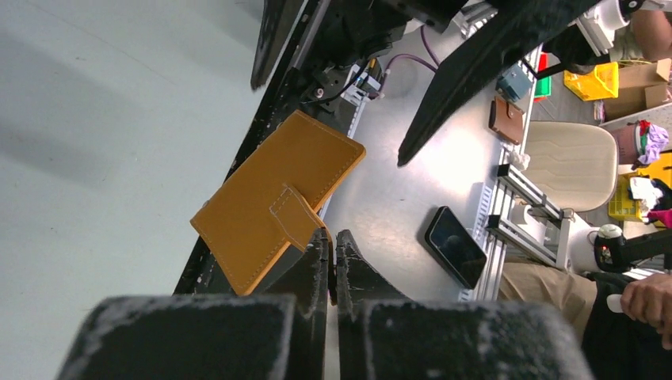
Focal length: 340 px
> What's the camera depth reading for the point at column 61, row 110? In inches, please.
Approximately 13.3 inches.
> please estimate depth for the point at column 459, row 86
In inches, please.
6.6 inches, roughly.
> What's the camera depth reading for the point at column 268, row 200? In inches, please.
It's 7.9 inches away.
